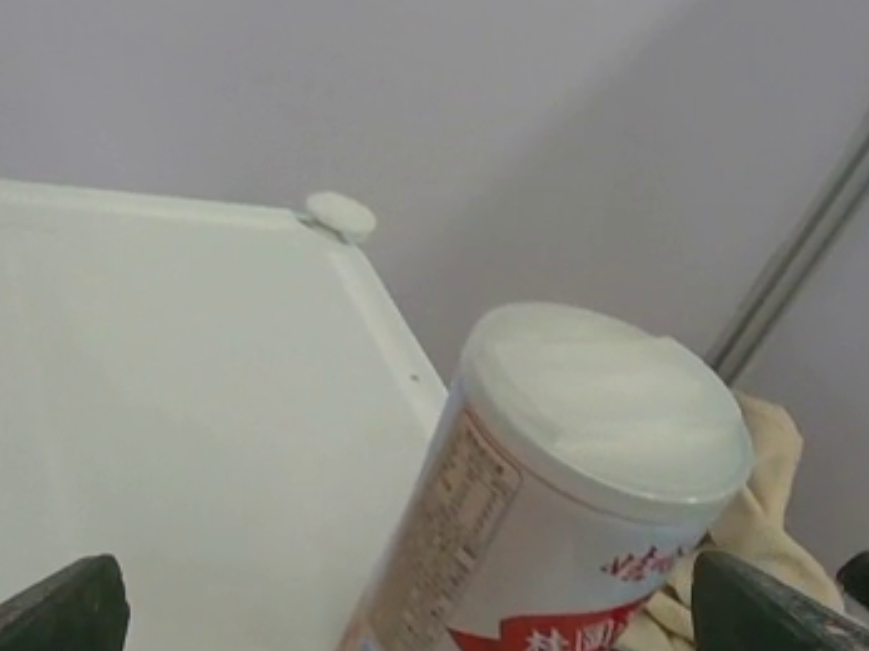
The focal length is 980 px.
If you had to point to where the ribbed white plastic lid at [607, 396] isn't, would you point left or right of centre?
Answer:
left
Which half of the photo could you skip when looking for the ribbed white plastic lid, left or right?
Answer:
left
